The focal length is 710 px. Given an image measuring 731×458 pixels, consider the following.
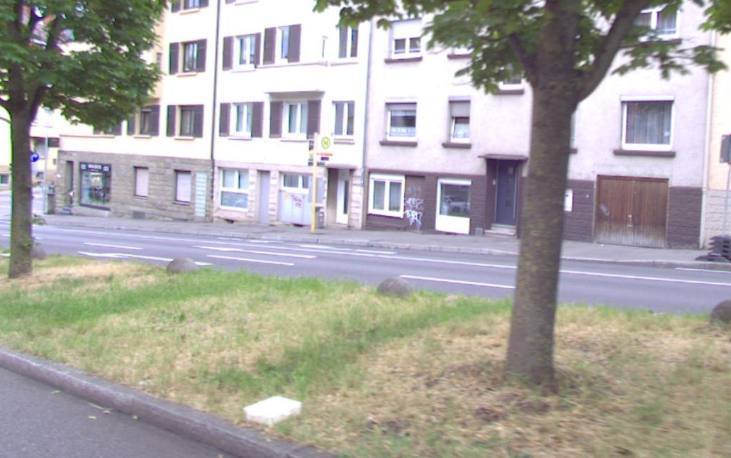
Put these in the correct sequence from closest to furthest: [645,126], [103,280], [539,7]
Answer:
[539,7] → [103,280] → [645,126]

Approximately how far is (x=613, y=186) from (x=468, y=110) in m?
5.84

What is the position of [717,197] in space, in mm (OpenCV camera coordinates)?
(9097, -756, 17299)

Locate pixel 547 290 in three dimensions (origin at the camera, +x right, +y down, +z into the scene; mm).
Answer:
(2737, 903, 10434)

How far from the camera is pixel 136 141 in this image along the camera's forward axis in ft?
127

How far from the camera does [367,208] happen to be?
26.6 m

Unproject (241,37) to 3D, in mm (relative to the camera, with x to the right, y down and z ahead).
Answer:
(-5441, -8306, 31958)

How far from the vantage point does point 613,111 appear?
19311 mm

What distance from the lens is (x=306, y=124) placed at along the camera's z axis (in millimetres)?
29780

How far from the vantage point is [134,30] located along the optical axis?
11.5 meters

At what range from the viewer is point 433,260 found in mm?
16149

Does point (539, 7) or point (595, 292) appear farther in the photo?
point (595, 292)

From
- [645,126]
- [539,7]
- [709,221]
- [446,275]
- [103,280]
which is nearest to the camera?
[539,7]

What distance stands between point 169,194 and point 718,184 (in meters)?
26.6

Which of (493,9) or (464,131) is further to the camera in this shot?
(464,131)

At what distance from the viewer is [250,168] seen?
31568mm

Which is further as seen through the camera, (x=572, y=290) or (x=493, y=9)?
(x=572, y=290)

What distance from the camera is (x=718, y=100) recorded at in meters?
17.2

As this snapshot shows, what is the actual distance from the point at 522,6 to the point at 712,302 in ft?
22.8

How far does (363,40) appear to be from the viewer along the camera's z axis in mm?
26503

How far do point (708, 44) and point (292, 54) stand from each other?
25835 mm

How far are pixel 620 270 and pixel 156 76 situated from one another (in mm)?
9575

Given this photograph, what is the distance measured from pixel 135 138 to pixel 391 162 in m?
18.3
